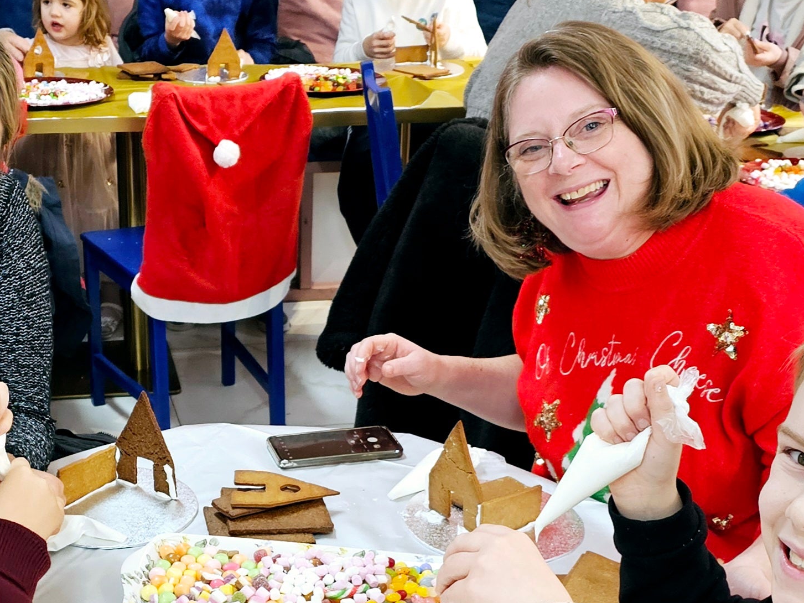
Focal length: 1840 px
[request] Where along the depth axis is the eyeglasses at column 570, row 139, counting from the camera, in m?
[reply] 2.00 m
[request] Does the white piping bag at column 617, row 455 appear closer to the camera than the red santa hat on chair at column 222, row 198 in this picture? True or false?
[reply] true
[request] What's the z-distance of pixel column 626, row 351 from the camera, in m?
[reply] 2.06 m
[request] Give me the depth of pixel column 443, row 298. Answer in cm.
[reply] 282 cm
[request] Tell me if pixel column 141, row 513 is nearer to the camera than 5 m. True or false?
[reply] true
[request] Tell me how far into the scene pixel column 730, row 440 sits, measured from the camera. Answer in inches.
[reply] 79 in
